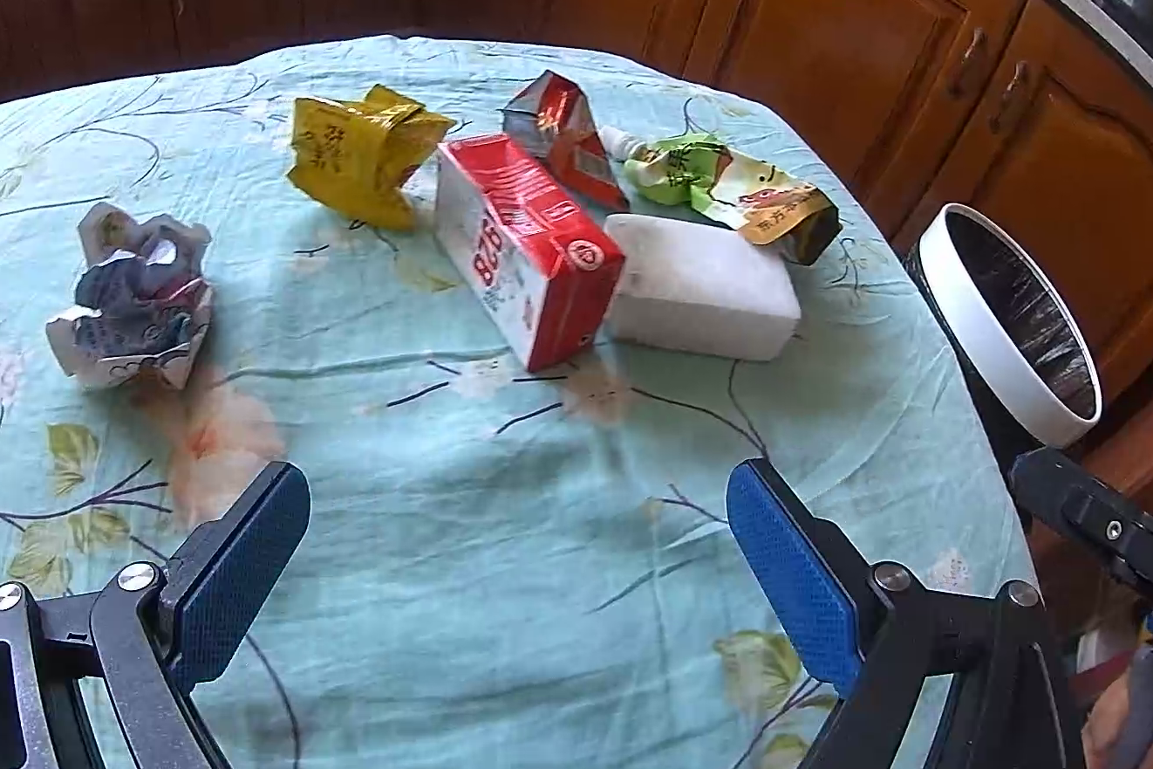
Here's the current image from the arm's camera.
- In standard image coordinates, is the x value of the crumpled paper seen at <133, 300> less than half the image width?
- Yes.
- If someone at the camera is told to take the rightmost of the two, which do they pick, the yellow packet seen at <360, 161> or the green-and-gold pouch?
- The green-and-gold pouch.
